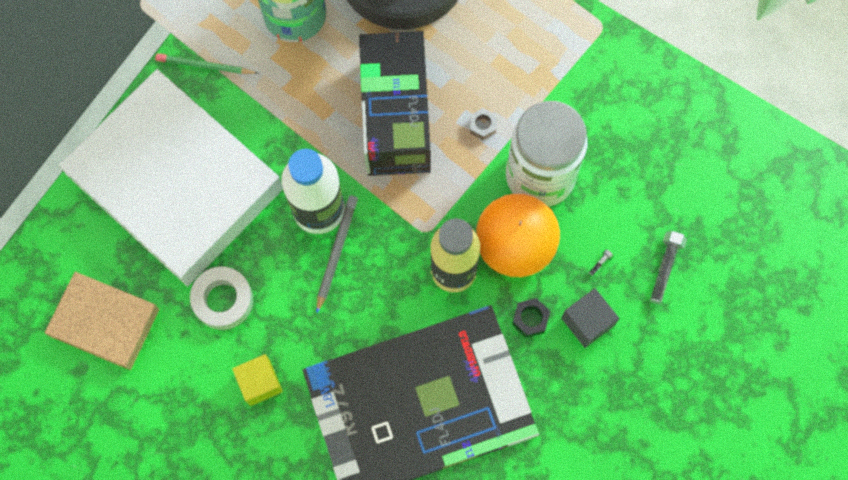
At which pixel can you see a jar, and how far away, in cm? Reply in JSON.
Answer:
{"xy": [546, 152], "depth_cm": 116.5}

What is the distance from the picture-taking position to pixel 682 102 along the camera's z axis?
1.308 m

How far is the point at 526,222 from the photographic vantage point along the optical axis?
120.1 centimetres

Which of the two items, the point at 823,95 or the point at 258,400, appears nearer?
the point at 258,400

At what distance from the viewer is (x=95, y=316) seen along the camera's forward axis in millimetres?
1233

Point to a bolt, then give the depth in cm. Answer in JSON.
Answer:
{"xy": [667, 264], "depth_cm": 124.9}

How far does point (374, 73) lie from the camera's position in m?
1.242

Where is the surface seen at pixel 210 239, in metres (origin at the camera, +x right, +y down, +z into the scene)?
(-0.202, 0.000, 1.235)

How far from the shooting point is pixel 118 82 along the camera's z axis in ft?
6.902

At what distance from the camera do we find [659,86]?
1312mm

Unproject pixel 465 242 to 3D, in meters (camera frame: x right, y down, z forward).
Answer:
(0.036, 0.002, 1.140)

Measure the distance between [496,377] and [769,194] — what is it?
0.328 meters

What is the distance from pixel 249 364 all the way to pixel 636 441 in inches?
14.47

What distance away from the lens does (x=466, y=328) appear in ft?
4.048

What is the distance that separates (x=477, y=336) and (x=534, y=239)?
10.9 cm

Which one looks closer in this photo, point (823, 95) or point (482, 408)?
point (482, 408)

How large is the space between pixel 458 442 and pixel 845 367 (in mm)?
374

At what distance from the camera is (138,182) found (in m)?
1.250
